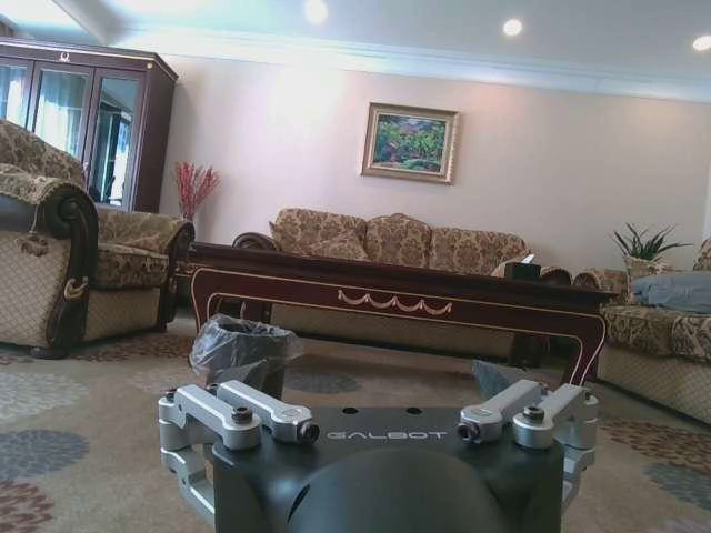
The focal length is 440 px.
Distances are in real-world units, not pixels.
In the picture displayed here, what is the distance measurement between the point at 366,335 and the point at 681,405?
66.13 inches

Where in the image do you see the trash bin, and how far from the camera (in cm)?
(242,350), 115.4 cm

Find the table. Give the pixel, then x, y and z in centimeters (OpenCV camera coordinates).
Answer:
(389, 298), at (15.8, 11.6, 174.4)

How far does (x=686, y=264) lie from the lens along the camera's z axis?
3611 millimetres

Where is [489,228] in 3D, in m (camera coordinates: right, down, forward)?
(1.213, -0.356, 3.783)

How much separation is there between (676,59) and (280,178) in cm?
342.6

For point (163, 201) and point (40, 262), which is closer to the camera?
point (40, 262)

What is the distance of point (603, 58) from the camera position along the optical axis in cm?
363.0

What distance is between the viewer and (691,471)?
1.246 meters

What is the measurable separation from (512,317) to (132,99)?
3478 millimetres

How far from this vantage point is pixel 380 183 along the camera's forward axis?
12.638 feet

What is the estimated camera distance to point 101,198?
11.720ft

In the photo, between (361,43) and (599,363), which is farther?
(361,43)

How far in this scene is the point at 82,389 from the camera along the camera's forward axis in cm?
132.9

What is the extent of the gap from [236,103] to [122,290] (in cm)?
250.3

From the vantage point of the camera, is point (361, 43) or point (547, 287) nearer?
point (547, 287)

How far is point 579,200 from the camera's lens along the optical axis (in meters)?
3.743

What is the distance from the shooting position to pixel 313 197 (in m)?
3.883

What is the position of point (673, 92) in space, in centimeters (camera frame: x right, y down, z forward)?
(281.2, -153.3, 374.5)
